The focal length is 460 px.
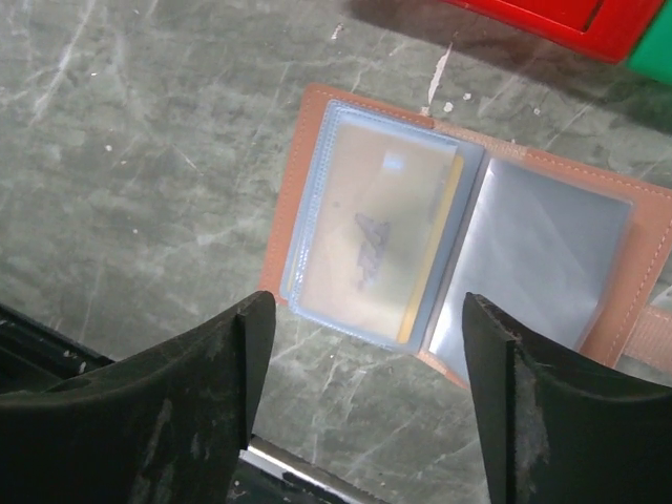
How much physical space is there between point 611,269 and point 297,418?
169 millimetres

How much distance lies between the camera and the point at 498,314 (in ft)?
0.380

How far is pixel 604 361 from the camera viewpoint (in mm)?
185

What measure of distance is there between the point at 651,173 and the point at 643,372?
0.084 m

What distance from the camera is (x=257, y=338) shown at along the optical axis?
13.3 centimetres

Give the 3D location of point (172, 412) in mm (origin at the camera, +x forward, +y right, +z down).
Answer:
(83, -28, 28)

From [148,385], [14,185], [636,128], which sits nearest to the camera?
[148,385]

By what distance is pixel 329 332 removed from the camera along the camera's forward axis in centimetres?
22.8

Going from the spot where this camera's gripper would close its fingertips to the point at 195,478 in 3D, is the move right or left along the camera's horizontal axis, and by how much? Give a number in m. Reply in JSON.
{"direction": "left", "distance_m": 0.038}

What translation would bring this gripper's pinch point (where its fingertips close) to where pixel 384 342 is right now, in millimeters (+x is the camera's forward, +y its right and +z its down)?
(55, 12, 23)

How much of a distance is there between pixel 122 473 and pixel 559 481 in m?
0.064

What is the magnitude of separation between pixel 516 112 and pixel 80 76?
21.6cm

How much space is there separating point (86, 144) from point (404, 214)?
6.93 inches

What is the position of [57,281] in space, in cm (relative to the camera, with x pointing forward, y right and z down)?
(28.0, -15.9, 1.7)

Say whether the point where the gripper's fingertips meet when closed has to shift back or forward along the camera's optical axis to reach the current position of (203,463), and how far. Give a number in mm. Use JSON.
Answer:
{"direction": "back", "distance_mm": 54}

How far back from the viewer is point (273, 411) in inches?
9.77

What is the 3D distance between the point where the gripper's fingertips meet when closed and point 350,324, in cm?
6.0

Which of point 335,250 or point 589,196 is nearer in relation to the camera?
point 589,196

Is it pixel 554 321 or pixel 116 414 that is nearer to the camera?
pixel 116 414

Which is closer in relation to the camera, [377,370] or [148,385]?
[148,385]

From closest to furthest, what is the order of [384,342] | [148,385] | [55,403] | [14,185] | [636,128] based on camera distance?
1. [55,403]
2. [148,385]
3. [636,128]
4. [384,342]
5. [14,185]

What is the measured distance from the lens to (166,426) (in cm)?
8.1

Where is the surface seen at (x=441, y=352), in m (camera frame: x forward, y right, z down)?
(0.198, 0.047, 0.044)

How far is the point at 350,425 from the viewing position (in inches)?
9.23

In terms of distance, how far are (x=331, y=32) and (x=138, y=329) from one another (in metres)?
0.189

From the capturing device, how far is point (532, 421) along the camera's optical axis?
3.00 inches

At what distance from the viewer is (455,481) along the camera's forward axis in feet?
0.726
